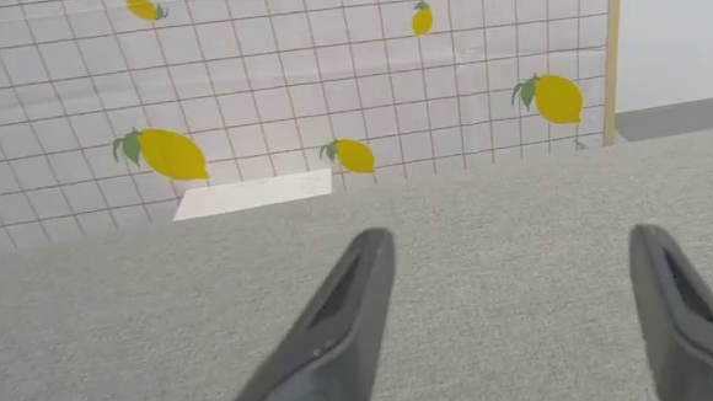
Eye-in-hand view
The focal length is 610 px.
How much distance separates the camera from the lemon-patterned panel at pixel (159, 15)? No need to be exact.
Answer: That's 86 cm.
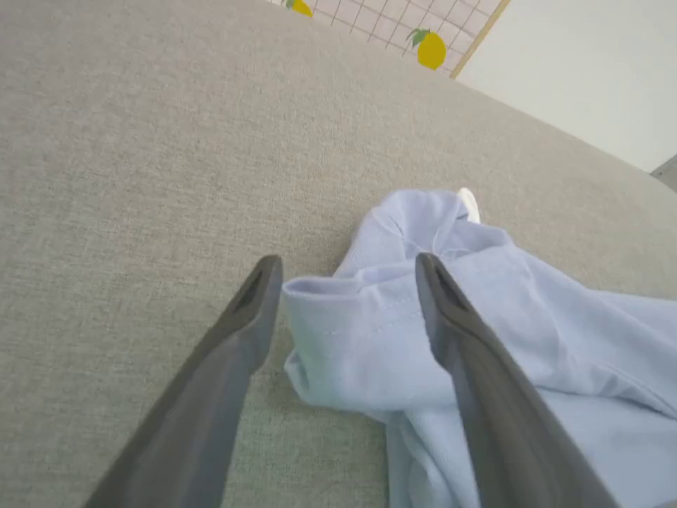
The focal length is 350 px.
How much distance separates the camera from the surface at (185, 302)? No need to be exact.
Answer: That's 16 cm.
